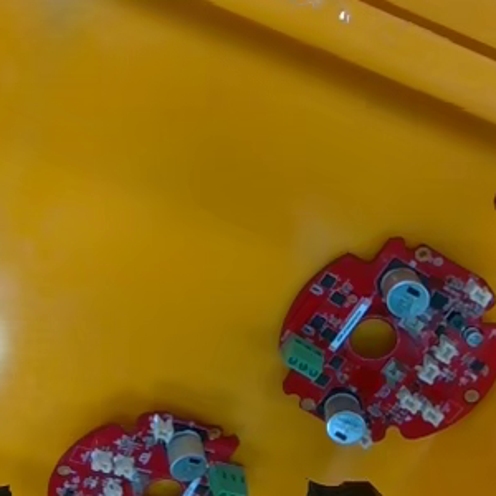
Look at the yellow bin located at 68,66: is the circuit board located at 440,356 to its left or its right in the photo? right
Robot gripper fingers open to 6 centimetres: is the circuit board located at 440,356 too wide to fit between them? Yep.
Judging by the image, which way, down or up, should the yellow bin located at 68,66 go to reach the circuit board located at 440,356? down
